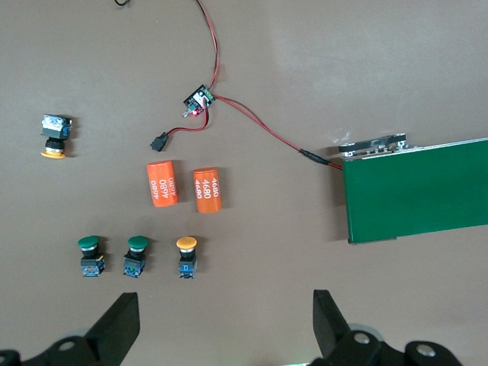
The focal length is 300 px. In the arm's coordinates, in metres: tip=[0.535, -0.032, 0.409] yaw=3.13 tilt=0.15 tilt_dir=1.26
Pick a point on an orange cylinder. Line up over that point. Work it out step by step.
Orange cylinder: pixel (206, 177)
Where the gripper would land: (250, 168)
Offset right in the picture ≈ -0.079 m
Offset up in the picture ≈ -0.007 m
Picture right, in the arm's axes = (cos(yaw), sin(yaw)) = (cos(3.13), sin(3.13)) = (-1.000, 0.012)
Picture up, in the arm's axes = (-sin(yaw), cos(yaw)) = (-0.012, -1.000)
Move = offset right · picture right + offset up · picture up = -0.079 · (-1.000, 0.012) + (-0.007) · (-0.012, -1.000) = (0.079, 0.006) m
New position = tip + move = (0.535, -0.032) + (0.079, 0.006) = (0.614, -0.026) m
Distance to move = √(0.079² + 0.006²) = 0.079 m
Lined up before the move (within 0.02 m)? 0.079 ≥ 0.02, so no
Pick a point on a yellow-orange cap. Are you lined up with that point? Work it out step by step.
Yellow-orange cap: pixel (187, 243)
Where the gripper would land: (250, 168)
Offset right in the picture ≈ -0.125 m
Offset up in the picture ≈ -0.140 m
Picture right, in the arm's axes = (cos(yaw), sin(yaw)) = (cos(3.13), sin(3.13)) = (-1.000, 0.012)
Picture up, in the arm's axes = (-sin(yaw), cos(yaw)) = (-0.012, -1.000)
Move = offset right · picture right + offset up · picture up = -0.125 · (-1.000, 0.012) + (-0.140) · (-0.012, -1.000) = (0.127, 0.139) m
New position = tip + move = (0.535, -0.032) + (0.127, 0.139) = (0.662, 0.107) m
Distance to move = √(0.127² + 0.139²) = 0.188 m
Lined up (within 0.02 m)? 0.188 ≥ 0.02, so no
